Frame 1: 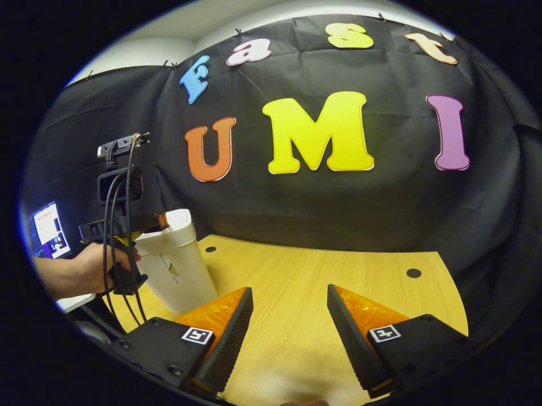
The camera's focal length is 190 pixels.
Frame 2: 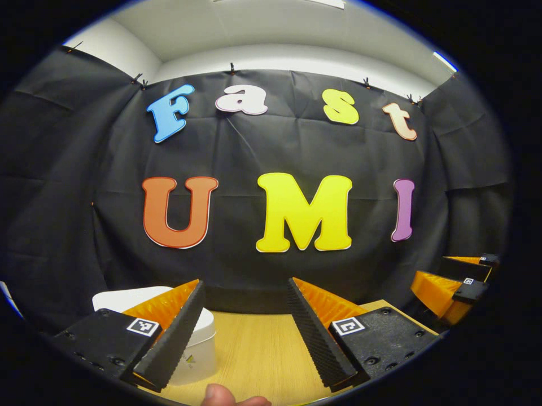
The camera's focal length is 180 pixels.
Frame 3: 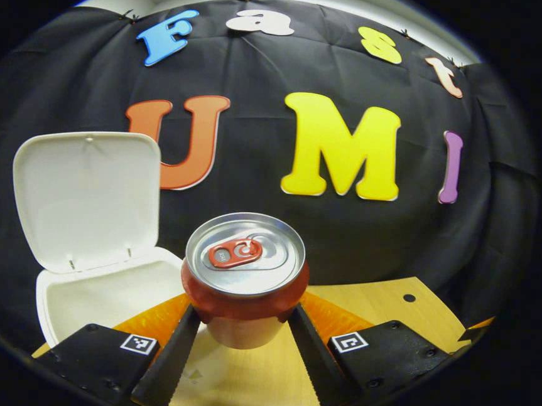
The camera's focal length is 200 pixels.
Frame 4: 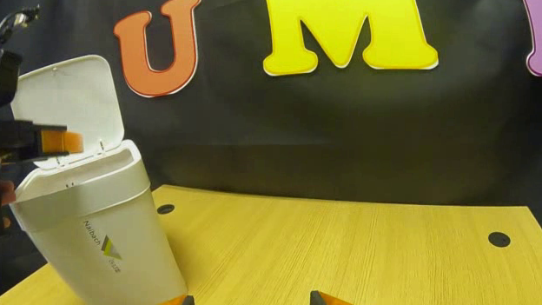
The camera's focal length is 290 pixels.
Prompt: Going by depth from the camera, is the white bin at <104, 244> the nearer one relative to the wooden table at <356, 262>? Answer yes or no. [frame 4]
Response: Yes

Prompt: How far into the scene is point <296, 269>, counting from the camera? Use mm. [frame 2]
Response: 572 mm

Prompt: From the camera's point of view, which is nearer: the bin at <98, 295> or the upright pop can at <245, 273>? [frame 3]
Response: The upright pop can

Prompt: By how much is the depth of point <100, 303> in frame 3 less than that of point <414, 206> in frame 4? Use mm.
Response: 424 mm

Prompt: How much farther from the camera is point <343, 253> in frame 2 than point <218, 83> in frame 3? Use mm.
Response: 143 mm

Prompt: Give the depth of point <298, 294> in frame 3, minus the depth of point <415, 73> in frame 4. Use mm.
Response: -378 mm

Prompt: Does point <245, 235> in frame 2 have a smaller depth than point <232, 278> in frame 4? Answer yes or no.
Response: No

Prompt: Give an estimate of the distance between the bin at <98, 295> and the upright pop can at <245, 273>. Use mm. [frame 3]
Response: 262 mm

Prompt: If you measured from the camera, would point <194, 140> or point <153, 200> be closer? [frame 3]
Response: Point <153, 200>

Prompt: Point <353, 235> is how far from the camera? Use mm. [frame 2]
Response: 604 mm

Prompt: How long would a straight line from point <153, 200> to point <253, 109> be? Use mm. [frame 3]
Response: 365 mm

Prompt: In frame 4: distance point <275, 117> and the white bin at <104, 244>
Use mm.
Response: 451 mm

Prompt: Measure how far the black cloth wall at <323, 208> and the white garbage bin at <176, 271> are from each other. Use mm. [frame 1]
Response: 503 mm

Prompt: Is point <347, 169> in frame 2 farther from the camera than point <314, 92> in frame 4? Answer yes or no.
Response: Yes

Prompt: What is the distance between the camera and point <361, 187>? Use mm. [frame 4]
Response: 623 mm

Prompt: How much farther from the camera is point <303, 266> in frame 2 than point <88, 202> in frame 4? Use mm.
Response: 319 mm

